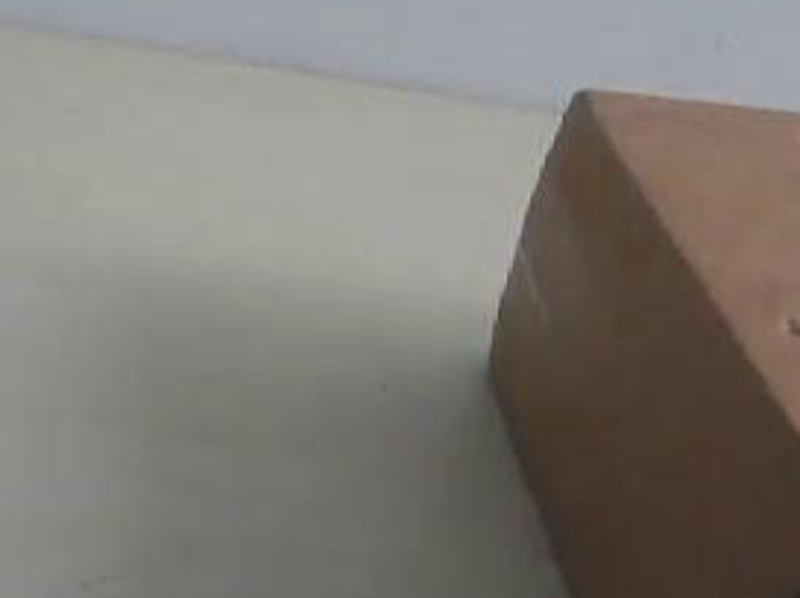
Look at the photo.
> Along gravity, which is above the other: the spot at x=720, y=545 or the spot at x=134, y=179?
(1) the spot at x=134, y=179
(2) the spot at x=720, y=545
2
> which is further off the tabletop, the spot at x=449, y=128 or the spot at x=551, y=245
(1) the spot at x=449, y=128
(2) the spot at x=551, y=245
2
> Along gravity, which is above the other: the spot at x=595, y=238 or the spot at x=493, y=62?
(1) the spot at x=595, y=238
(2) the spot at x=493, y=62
1
